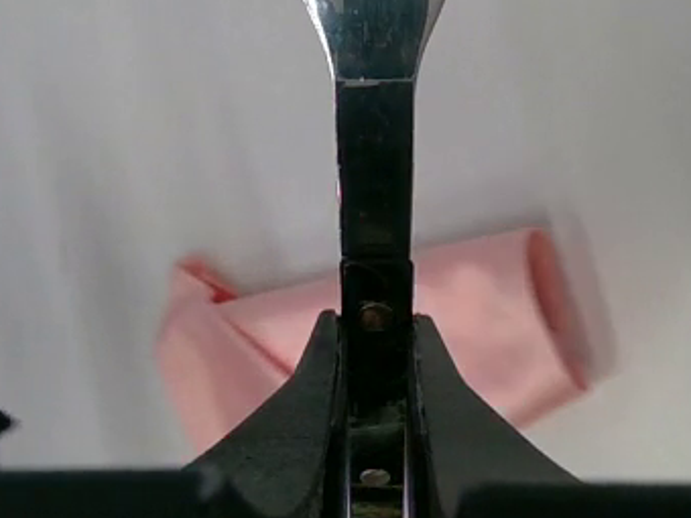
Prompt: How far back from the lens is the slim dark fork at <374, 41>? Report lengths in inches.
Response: Approx. 4.2 inches.

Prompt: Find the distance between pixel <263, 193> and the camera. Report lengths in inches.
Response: Approx. 16.9 inches.

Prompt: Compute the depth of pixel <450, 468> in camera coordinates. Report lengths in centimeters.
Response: Approx. 8.0 centimeters.

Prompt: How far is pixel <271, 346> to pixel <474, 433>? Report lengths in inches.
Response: Approx. 12.8 inches.

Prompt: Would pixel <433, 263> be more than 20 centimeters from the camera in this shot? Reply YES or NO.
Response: YES.

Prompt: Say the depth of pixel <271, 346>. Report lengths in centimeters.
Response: Approx. 41.0 centimeters.

